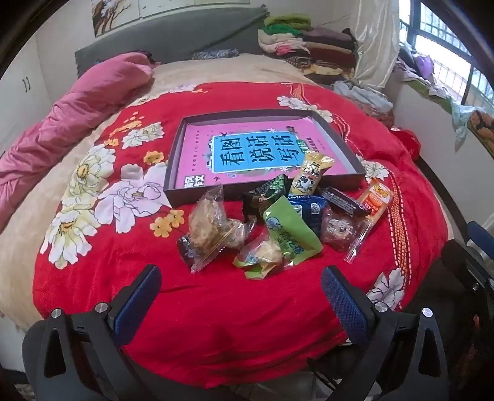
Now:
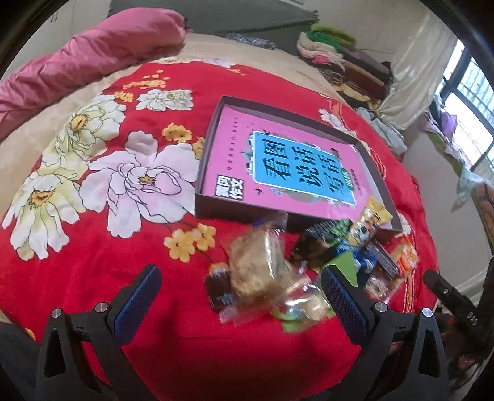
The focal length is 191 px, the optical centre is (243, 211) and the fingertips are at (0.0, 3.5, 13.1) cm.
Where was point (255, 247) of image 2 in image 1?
[199, 210]
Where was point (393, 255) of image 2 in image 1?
[361, 196]
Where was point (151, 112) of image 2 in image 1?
[132, 148]
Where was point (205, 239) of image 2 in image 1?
[176, 219]
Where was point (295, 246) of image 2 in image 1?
[243, 208]
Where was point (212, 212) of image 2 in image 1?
[180, 201]
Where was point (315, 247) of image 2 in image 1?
[255, 203]
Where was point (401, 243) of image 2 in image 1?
[370, 185]
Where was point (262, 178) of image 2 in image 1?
[219, 169]
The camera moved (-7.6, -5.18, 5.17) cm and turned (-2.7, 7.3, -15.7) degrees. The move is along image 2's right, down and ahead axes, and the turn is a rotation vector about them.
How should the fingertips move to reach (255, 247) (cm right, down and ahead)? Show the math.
In image 1: (199, 210)
Lens distortion: small
With the camera's turn undone = (199, 210) rotated by (2.7, -7.3, 15.7) degrees = (176, 185)
Disparity in x = 176 - 255 = -79 px
Pixels from centre = 176 - 243 = -67 px
Depth = (focal length · move right - pixels from centre · move ahead) / disparity = (191 · (-7.6) - (-67) · 5.17) / (-79) = (-1451.6 - (-346.39)) / (-79) = -1105.21 / (-79) = 14.0 cm
Right of the camera = (x - centre x) · depth / focal length = (255 - 243) · 14.0 / 191 = 0.9 cm
Down from the camera = (y - centre y) · depth / focal length = (247 - 211) · 14.0 / 191 = 2.6 cm
From the fingertips = (right, down, depth) - fingertips = (0.9, 2.6, 14.0) - (0.0, 3.5, 13.1) = (0.9, -0.9, 0.9) cm
If I closed now, would that point be between the fingertips? maybe
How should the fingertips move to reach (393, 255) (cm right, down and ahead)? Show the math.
In image 1: (361, 196)
Lens distortion: too large to triangulate
Depth ≈ 20.5 cm
Right of the camera ≈ 21.5 cm
Down from the camera ≈ 6.3 cm
From the fingertips = (right, down, depth) - fingertips = (21.5, 6.3, 20.5) - (0.0, 3.5, 13.1) = (21.5, 2.8, 7.4) cm
If I closed now, would that point be between the fingertips? no
